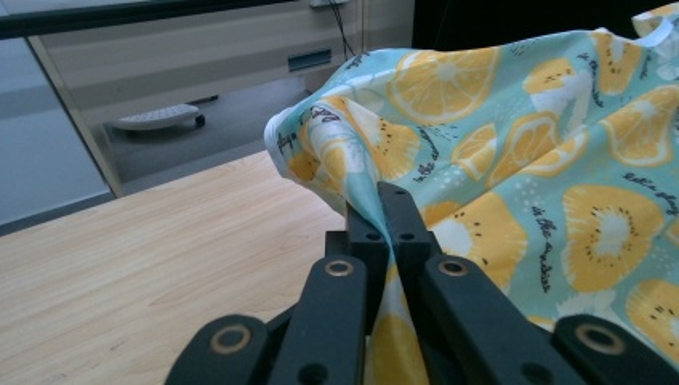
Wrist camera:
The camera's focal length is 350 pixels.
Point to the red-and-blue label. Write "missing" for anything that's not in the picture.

missing

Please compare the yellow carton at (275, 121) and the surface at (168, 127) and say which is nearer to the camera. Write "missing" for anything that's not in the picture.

missing

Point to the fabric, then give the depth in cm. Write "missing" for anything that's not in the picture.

(513, 137), 17.8 cm

